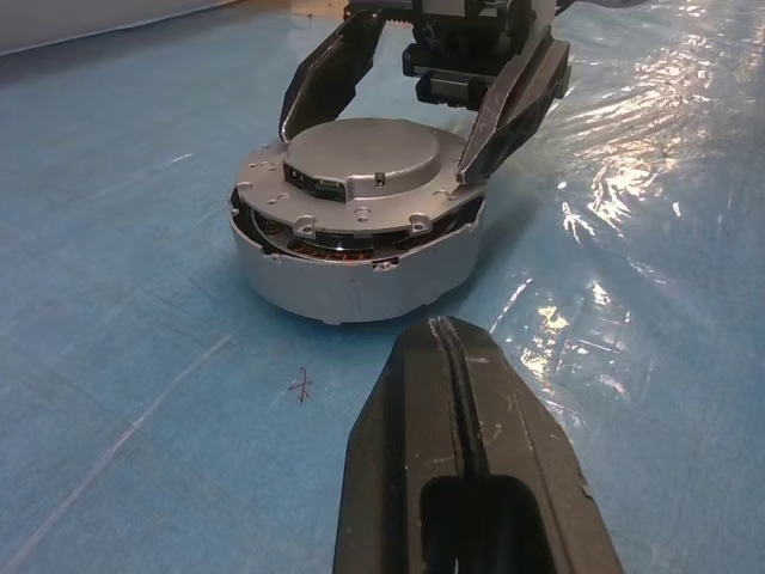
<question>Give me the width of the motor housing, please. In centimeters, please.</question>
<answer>roughly 8.9 cm</answer>
